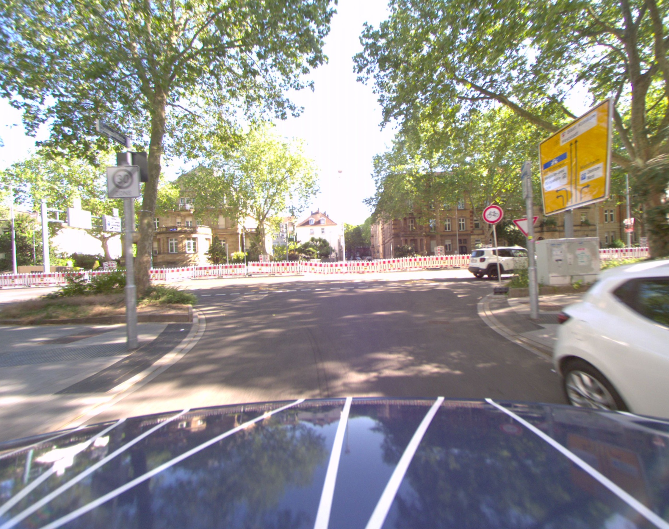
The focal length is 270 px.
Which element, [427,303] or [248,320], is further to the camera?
[427,303]

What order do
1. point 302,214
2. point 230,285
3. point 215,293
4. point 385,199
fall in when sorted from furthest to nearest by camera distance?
point 302,214 > point 385,199 > point 230,285 > point 215,293

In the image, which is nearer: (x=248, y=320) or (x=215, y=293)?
(x=248, y=320)

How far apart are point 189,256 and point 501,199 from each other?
168ft

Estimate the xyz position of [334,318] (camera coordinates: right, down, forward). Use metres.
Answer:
(0.05, 1.48, 7.49)

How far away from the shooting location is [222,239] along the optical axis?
1645 inches

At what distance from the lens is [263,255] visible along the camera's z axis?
120 feet

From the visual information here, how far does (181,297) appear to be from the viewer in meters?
9.61

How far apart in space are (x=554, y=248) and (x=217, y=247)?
1602 inches

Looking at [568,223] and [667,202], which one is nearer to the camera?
[667,202]

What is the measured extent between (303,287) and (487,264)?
385 inches

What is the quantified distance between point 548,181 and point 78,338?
52.7ft

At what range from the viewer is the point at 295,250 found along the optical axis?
43.8m

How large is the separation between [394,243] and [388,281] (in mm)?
29531

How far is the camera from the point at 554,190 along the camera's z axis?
10.2m

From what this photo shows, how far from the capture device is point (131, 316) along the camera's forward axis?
26.2ft

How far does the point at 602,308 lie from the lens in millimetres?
2099

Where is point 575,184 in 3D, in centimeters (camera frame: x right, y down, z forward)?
(860, -284, 906)

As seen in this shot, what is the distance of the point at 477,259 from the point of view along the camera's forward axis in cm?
1336

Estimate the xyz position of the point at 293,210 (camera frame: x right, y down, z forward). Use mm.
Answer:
(-5448, -7461, 37580)

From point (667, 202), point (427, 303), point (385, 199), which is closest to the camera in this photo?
point (667, 202)

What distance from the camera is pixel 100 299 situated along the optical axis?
10.3 meters

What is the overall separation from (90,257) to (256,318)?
5654 centimetres
